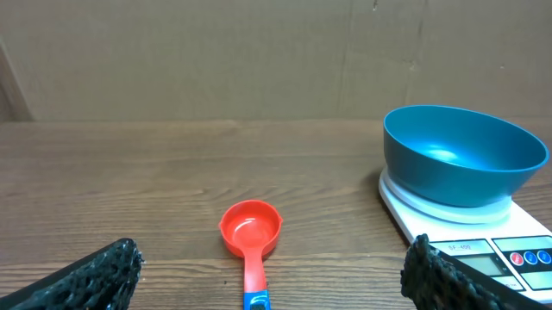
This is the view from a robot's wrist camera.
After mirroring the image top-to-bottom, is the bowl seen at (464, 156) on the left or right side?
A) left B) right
B
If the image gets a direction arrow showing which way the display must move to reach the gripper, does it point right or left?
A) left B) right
A
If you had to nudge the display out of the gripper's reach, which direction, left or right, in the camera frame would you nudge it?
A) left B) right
B
